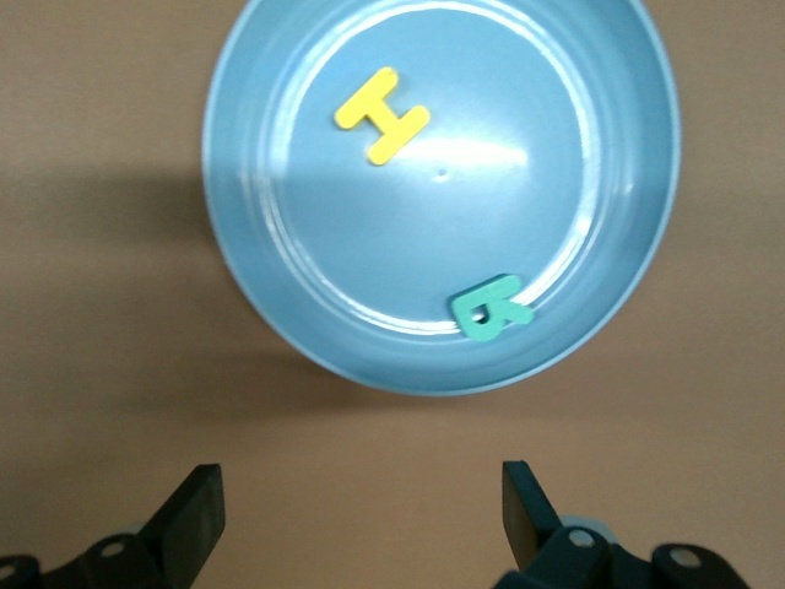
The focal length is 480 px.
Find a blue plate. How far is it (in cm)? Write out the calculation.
Pixel: (439, 178)
Endpoints: (209, 197), (672, 197)
Size in the image = 672 − 209 = 463 px
Real size ≈ 19.4 cm
Depth = focal length × real size / size in the image = 480 × 19.4 / 463 = 20.1 cm
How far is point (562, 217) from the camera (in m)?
0.222
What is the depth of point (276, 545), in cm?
25.7
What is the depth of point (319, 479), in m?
0.249
